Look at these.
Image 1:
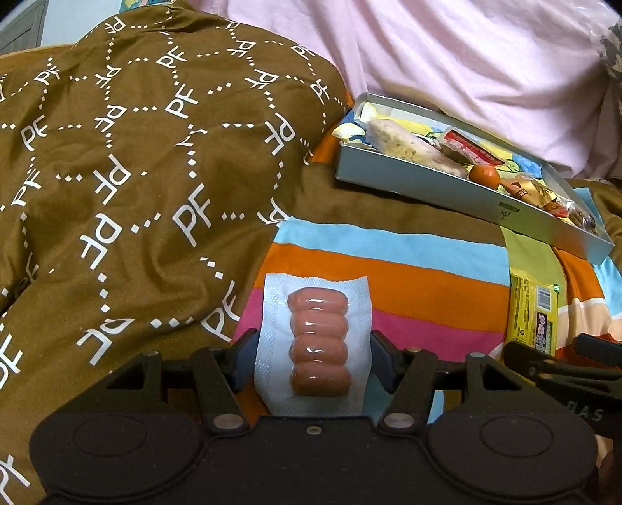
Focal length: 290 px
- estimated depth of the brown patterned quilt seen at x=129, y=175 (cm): 18.2
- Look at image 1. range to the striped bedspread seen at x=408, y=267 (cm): 20.6
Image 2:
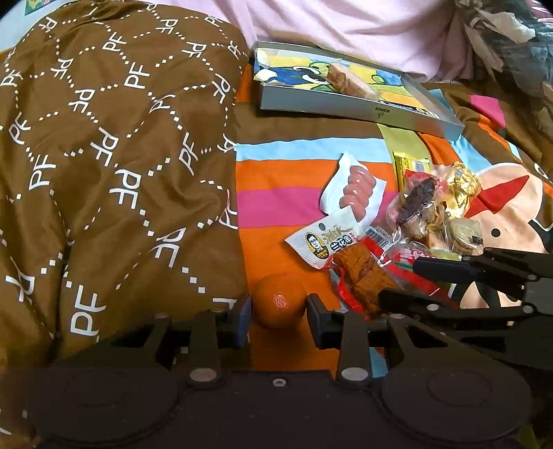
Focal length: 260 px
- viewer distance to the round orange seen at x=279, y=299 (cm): 14.0
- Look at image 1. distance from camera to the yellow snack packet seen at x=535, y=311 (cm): 18.5
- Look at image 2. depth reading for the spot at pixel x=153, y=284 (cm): 14.6
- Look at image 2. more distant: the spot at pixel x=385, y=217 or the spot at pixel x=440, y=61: spot at pixel x=440, y=61
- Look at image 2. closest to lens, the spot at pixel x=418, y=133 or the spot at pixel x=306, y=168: spot at pixel x=306, y=168
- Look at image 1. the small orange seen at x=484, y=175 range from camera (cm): 25.5
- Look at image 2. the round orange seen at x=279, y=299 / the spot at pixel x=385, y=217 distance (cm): 17.9
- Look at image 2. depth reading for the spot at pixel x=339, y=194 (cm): 25.4
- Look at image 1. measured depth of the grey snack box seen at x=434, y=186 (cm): 23.7
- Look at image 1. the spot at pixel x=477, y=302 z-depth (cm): 19.6
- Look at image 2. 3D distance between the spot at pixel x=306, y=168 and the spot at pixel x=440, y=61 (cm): 58.5
